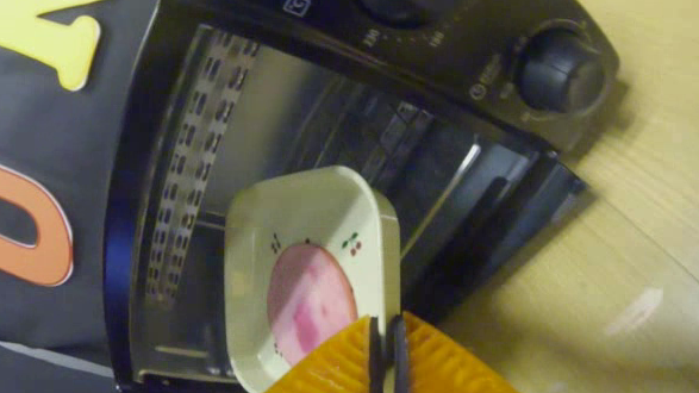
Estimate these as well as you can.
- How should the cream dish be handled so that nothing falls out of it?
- Grip it firmly by the rim and keep it level while moving it slowly.
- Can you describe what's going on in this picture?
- A gripper with orange fingers is at the edge of a cream dish with a round pink item in it, at the opening of a black toaster oven. The oven has dark knobs and sits beside a pale wooden surface. On the other side is a dark surface with yellow and orange shapes that look like letters or numbers.
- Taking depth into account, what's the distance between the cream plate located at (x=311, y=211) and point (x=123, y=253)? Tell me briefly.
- Looks like 8.5 centimetres.
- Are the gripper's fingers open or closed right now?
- They look closed, with the tips brought together at the edge of the dish.
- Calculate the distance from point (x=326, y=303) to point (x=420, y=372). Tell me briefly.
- roughly 7.2 centimetres
